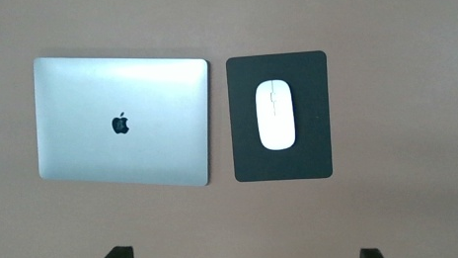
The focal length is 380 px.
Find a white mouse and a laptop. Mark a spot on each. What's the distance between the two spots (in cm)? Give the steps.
White mouse: at (274, 109), depth ≈ 61.1 cm
Laptop: at (121, 120), depth ≈ 64.6 cm
Gap across the image ≈ 25.9 cm
Depth gap = 64.6 - 61.1 = 3.5 cm
Straight-line distance = √(gap across the image² + depth gap²) = √(25.9² + 3.5²) = 26.1 cm
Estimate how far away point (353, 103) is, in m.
0.622
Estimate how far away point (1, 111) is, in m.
0.670
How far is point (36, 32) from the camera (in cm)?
65.0
